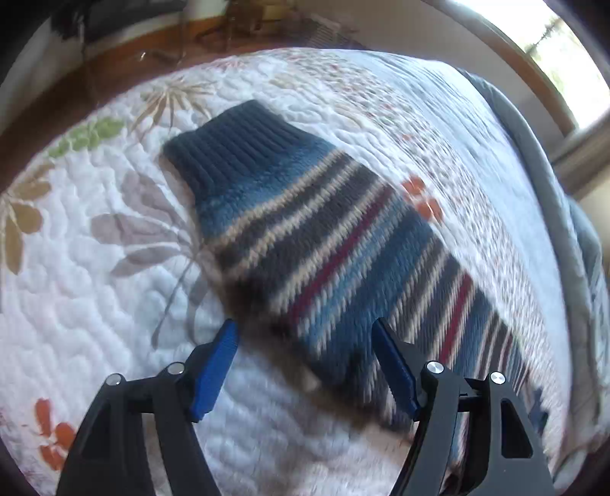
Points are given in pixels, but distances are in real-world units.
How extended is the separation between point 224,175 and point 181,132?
66mm

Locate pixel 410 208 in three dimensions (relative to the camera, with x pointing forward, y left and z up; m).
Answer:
(0.183, -0.090, 0.043)

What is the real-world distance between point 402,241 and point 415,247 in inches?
0.54

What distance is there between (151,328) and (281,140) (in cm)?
16.0

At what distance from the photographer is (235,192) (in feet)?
0.46

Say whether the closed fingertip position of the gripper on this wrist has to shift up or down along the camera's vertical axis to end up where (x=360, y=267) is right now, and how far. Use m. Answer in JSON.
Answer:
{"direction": "up", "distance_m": 0.029}

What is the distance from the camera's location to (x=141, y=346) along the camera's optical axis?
0.317 ft

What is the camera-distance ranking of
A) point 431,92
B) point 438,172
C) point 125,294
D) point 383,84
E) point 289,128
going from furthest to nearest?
point 431,92, point 383,84, point 438,172, point 289,128, point 125,294

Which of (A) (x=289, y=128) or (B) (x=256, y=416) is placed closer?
(B) (x=256, y=416)

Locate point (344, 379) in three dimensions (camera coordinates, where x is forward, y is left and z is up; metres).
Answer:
(0.118, -0.023, -0.069)

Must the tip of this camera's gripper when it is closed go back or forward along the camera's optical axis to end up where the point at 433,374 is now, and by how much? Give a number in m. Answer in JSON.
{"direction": "back", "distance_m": 0.066}

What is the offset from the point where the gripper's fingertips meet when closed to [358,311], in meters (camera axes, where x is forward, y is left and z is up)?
(0.001, -0.031, 0.004)

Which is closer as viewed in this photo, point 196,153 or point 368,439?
point 368,439

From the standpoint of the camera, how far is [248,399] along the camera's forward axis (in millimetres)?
106

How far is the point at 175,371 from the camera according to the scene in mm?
66

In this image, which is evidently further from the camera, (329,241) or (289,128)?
(289,128)

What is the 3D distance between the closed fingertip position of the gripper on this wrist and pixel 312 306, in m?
0.01

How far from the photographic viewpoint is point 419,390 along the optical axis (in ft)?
0.21

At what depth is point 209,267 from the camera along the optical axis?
12.5 cm

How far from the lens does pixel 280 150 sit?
0.16 m

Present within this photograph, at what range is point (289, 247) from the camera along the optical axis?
135 mm

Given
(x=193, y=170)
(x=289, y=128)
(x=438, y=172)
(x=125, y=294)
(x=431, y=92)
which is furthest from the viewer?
(x=431, y=92)

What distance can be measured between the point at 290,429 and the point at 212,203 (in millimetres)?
142

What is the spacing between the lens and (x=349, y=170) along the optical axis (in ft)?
0.58

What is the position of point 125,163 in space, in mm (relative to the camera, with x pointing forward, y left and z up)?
(126, 134, 71)

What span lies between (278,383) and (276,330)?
0.03 metres

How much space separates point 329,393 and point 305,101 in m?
0.26
